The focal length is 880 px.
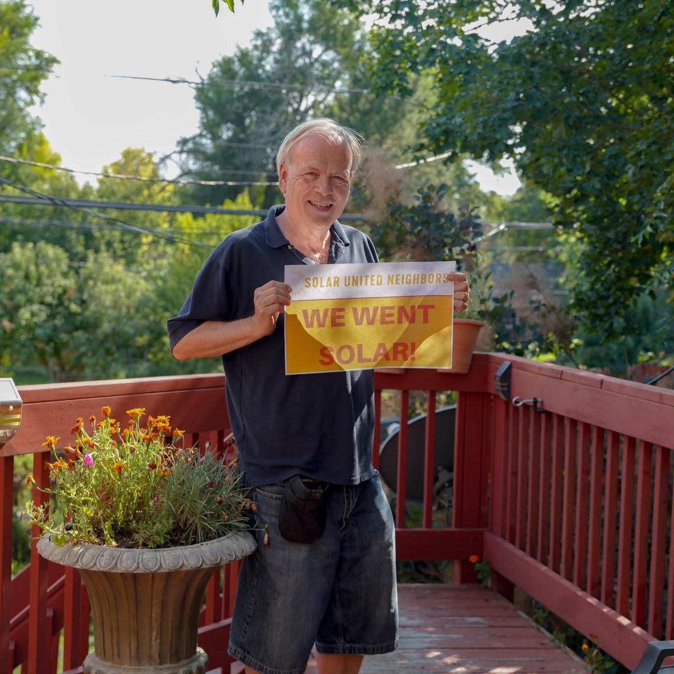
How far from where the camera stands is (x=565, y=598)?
3182 millimetres

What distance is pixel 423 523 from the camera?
3.99 metres

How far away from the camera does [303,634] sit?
80.0 inches

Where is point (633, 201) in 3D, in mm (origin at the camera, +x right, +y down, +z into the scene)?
(1611, -733, 4797)

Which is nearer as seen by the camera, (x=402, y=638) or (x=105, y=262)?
(x=402, y=638)

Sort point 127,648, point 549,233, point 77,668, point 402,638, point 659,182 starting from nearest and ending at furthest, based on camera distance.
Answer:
1. point 127,648
2. point 77,668
3. point 402,638
4. point 659,182
5. point 549,233

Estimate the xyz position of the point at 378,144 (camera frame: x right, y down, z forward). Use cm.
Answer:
(136, -628, 2880)

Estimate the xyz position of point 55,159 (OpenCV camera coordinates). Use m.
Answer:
(-12.65, -7.98, 39.69)

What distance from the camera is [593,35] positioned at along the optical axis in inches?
197

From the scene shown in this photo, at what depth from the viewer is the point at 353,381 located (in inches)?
82.0

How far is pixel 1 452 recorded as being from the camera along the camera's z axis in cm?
221

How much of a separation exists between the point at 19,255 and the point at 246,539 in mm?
30031

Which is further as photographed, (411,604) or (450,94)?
(450,94)

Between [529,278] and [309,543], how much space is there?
6.71 m

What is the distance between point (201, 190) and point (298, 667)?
3593 centimetres

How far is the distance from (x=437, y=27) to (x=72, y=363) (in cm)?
2966

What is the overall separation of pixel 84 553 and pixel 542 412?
6.75ft

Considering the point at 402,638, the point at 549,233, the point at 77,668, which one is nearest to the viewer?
the point at 77,668

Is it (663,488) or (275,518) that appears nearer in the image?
(275,518)

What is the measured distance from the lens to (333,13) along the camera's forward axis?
115 ft

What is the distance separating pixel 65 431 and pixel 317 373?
0.78m

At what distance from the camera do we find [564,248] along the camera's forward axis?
66.3 feet

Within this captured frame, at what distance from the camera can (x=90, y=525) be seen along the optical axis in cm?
197
